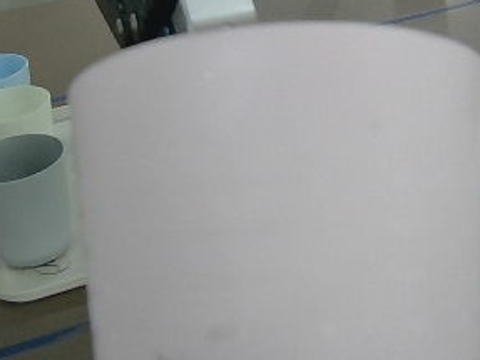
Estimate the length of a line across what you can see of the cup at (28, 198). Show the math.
True size ≈ 10.0 cm
Endpoints: (4, 139), (54, 258)
Size in the image = √((54 − 4)² + (258 − 139)²) = 129 px
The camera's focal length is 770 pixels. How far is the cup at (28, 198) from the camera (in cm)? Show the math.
Depth = focal length × true size / size in the image = 770 × 10.0 / 129 = 59.7 cm
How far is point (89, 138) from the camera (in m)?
0.136
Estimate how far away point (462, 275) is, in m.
0.133
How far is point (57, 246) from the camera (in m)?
0.593
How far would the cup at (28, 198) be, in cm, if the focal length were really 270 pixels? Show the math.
Depth = focal length × true size / size in the image = 270 × 10.0 / 129 = 20.9 cm
